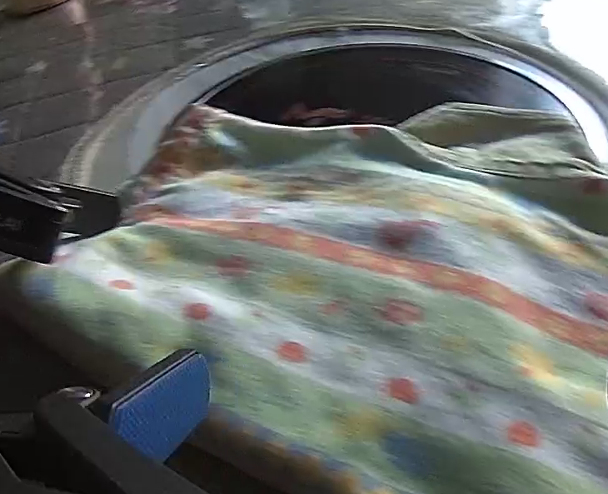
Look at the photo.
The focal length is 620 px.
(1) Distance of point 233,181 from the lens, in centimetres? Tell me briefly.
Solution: The estimated depth of point 233,181 from the camera is 27.2 cm.
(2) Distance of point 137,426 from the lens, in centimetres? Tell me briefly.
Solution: The estimated depth of point 137,426 from the camera is 10.6 cm.
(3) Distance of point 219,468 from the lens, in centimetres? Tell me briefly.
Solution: The estimated depth of point 219,468 from the camera is 17.4 cm.
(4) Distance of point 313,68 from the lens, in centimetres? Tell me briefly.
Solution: The estimated depth of point 313,68 from the camera is 39.4 cm.
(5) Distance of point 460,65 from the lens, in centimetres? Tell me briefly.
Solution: The estimated depth of point 460,65 from the camera is 38.4 cm.
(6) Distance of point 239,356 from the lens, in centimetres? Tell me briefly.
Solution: The estimated depth of point 239,356 from the camera is 18.3 cm.
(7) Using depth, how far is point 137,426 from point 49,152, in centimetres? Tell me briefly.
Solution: The straight-line distance between point 137,426 and point 49,152 is 27.1 cm.
